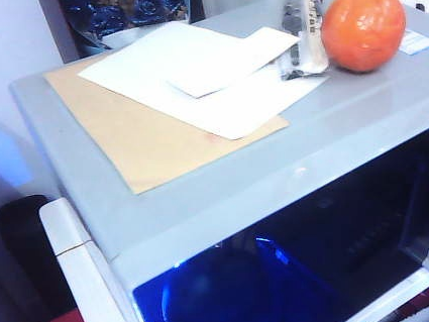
- the spot at (402, 237) distance from lens (m): 0.542
- deeper object, the crumpled wrapper at (303, 12) vs the orange at (363, 26): crumpled wrapper
- depth offset the spot at (59, 282) relative to the spot at (261, 37) (m): 0.486
- line length the spot at (59, 282) to the orange at (363, 26) (m): 0.827
- estimated depth of the brown envelope at (137, 135) (m): 0.402
- proximity winner the spot at (362, 320) vs the spot at (227, 84): spot at (227, 84)
- estimated depth of the spot at (264, 196) (m): 0.331
